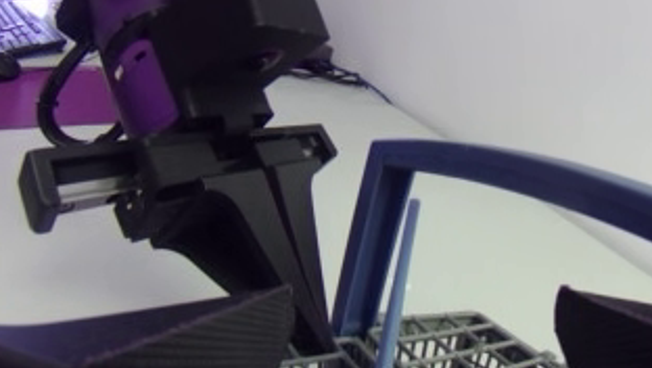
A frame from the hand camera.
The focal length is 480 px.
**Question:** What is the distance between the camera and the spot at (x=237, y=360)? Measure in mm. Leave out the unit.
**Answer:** 82

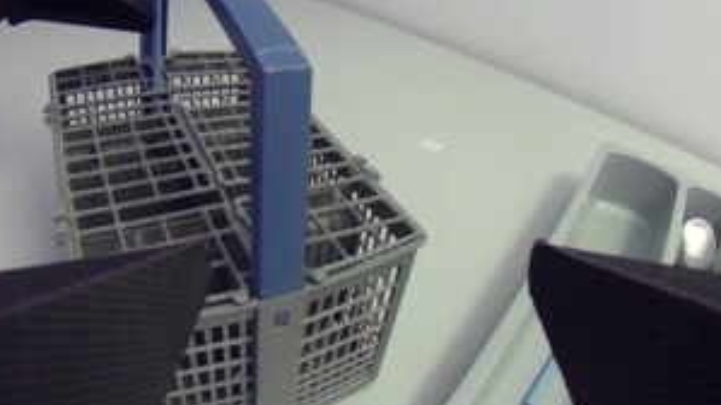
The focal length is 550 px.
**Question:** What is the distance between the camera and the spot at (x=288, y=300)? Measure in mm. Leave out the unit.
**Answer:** 200

